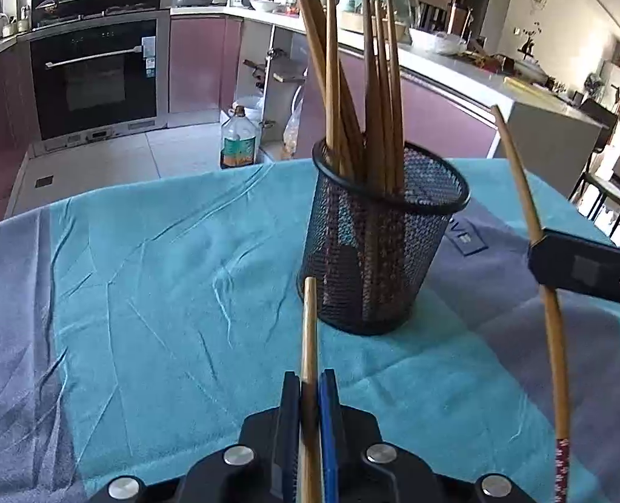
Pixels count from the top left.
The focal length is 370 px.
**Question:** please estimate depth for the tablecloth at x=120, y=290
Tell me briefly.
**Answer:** Looking through the camera, the tablecloth at x=120, y=290 is about 214 millimetres away.

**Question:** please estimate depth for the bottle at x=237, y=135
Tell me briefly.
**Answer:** Looking through the camera, the bottle at x=237, y=135 is about 1681 millimetres away.

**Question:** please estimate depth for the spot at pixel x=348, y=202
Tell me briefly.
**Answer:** Looking through the camera, the spot at pixel x=348, y=202 is about 175 millimetres away.

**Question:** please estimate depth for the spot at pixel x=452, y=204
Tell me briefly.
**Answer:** Looking through the camera, the spot at pixel x=452, y=204 is about 169 millimetres away.

